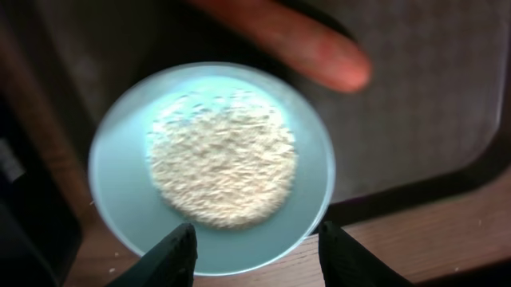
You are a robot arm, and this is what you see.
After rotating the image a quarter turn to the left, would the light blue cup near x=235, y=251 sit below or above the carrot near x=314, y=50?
below
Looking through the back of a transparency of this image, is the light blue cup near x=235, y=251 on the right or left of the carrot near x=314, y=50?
right
